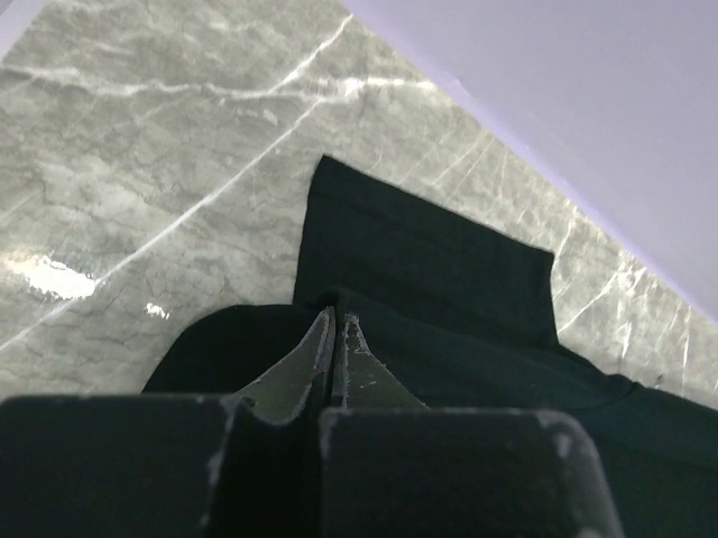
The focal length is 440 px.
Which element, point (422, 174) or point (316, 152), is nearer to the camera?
point (316, 152)

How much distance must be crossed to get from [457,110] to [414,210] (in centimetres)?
8.3

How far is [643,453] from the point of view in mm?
328

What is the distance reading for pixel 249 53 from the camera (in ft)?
0.75

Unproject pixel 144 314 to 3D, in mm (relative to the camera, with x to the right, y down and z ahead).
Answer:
(-95, 19, 195)

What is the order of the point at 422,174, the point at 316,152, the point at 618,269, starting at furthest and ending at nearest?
the point at 618,269
the point at 422,174
the point at 316,152

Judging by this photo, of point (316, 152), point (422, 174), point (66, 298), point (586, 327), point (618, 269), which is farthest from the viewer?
point (618, 269)

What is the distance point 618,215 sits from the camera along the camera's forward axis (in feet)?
1.17

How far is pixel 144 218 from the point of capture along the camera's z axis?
197 mm

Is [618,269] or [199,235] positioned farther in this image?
[618,269]

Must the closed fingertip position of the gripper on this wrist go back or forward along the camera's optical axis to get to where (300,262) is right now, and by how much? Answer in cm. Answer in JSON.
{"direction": "forward", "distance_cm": 8.3}

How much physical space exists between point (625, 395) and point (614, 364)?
0.04m

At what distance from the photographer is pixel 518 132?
31.5 centimetres

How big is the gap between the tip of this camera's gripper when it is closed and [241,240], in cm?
9.2

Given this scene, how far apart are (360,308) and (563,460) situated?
0.21 meters

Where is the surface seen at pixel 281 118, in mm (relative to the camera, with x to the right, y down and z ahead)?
(-41, -82, 233)

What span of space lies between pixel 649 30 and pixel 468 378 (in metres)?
0.21

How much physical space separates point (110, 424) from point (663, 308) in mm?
482

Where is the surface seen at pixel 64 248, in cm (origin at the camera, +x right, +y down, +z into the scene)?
(-12.2, -1.0, 18.2)

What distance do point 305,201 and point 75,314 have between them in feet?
0.39

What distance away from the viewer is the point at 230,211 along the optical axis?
21.7cm

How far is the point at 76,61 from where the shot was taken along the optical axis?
18.9cm

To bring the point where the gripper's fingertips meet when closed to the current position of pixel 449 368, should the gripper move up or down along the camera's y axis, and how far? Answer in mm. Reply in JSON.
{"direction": "down", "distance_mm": 40}

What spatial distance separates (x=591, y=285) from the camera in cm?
35.5

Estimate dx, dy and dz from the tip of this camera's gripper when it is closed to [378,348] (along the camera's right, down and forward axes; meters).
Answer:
(0.018, 0.025, 0.095)

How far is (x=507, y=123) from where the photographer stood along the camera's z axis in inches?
12.22

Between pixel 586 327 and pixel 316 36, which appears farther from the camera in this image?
pixel 586 327
